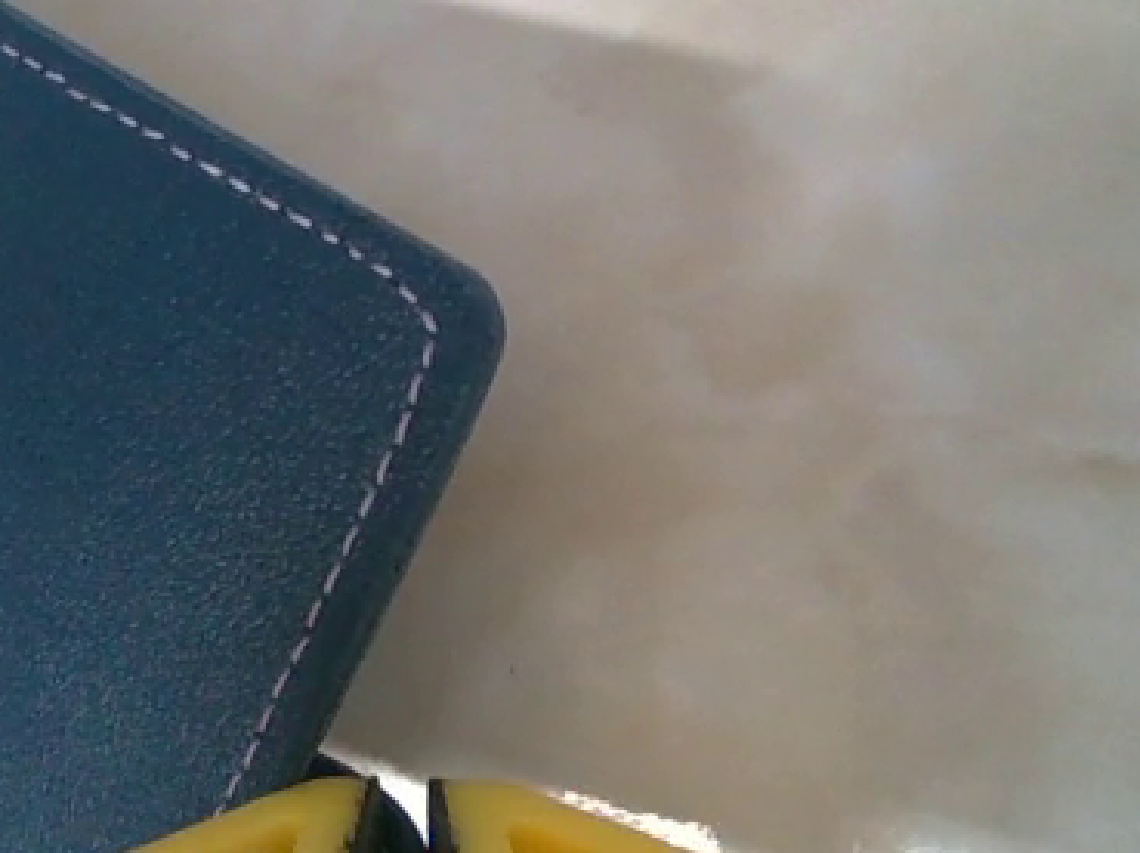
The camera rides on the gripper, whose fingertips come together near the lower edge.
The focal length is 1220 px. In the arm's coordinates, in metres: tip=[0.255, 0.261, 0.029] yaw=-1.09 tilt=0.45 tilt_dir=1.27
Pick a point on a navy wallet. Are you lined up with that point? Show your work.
Navy wallet: pixel (122, 409)
Going straight down, the gripper lands at: (478, 728)
Gap right in the picture ≈ -0.022 m
Gap up in the picture ≈ 0.032 m
Picture right, in the arm's axes = (cos(yaw), sin(yaw)) = (cos(-1.09), sin(-1.09)) = (0.462, -0.887)
Picture up, in the arm's axes = (-sin(yaw), cos(yaw)) = (0.887, 0.462)
Move = gap right * picture right + gap up * picture up = -0.022 * (0.462, -0.887) + 0.032 * (0.887, 0.462) = (0.018, 0.034) m
Goal = tip + move = (0.255, 0.261) + (0.018, 0.034) = (0.273, 0.295) m
Distance to move = sqrt(0.018^2 + 0.034^2) = 0.038 m
Lined up (within 0.02 m)? 0.038 >= 0.02, so no
